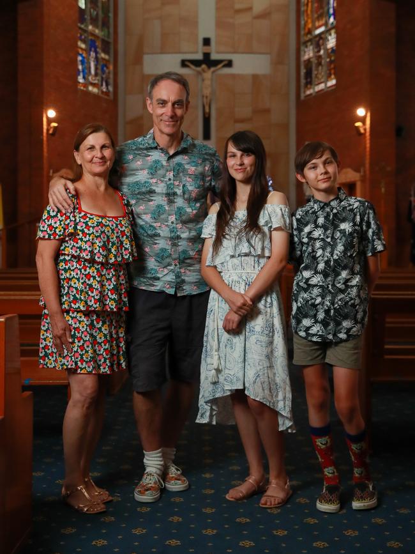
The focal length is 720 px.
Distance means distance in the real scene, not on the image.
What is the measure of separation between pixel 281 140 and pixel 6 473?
15.3 metres

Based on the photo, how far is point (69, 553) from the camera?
2.62m

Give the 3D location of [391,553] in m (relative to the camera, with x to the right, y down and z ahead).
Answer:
(0.67, 1.00, 2.61)

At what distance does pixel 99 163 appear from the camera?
3.14 meters

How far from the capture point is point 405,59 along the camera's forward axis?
14.5 meters

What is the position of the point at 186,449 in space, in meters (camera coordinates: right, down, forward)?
(-0.12, 0.96, 4.01)

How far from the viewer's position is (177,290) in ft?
10.9

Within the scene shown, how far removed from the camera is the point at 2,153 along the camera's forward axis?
14.5 meters

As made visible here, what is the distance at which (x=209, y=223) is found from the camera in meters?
3.24

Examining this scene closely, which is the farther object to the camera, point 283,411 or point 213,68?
point 213,68

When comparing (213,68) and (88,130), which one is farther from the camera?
(213,68)

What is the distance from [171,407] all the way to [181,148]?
1.25 m

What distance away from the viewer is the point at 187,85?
3.34 metres

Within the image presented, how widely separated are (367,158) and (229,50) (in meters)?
5.04

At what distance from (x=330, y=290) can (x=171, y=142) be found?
102 cm

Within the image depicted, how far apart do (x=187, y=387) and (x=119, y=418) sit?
4.57 feet

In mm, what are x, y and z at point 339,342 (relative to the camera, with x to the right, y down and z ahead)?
(556, 277, 3031)

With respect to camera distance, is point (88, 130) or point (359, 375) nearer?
point (88, 130)

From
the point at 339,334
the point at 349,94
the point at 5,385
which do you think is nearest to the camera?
the point at 5,385

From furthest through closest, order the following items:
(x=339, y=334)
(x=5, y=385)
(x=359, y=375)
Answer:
(x=359, y=375) → (x=339, y=334) → (x=5, y=385)

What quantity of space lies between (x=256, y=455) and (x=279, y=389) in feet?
1.16

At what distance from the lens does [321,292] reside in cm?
304

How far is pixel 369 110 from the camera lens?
46.2ft
